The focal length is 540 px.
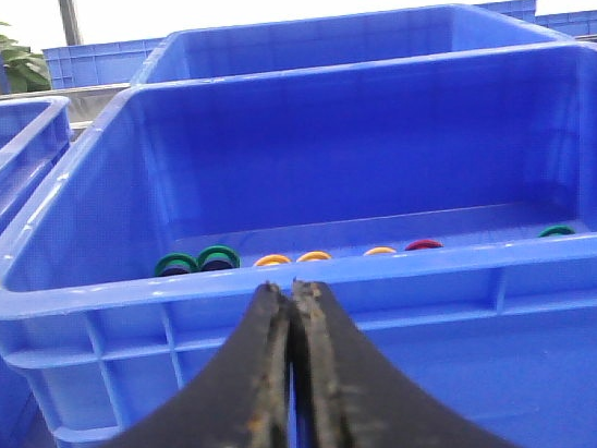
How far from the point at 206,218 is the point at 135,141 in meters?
0.11

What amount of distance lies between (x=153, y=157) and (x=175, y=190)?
0.141ft

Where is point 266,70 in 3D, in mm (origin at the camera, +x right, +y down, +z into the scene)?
(-45, -217, 750)

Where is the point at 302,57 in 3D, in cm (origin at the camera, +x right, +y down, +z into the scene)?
(0.5, -23.3, 74.2)

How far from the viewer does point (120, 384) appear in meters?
0.23

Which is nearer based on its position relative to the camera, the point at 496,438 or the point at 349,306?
the point at 496,438

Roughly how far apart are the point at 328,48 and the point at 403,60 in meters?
0.28

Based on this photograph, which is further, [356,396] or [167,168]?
[167,168]

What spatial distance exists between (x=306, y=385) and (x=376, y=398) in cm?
2.9

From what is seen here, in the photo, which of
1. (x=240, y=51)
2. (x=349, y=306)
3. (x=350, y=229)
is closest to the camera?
(x=349, y=306)

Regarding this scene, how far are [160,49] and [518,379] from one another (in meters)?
0.56

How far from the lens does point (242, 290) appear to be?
20.4 centimetres

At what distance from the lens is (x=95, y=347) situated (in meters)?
0.21

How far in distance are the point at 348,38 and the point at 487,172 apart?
30.6 centimetres

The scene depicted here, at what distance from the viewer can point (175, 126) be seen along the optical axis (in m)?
0.48

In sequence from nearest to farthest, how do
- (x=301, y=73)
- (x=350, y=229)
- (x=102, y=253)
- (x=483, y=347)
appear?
(x=483, y=347), (x=102, y=253), (x=301, y=73), (x=350, y=229)

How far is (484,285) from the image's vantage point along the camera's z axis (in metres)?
0.22

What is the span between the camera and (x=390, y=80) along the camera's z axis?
481 mm

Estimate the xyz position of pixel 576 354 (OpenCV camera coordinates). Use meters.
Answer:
(0.123, 0.058, 0.245)

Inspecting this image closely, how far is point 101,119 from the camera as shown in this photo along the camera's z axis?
15.61 inches

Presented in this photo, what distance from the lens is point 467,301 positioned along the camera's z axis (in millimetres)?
222

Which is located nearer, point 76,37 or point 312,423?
point 312,423

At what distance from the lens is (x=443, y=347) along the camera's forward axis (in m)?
0.23
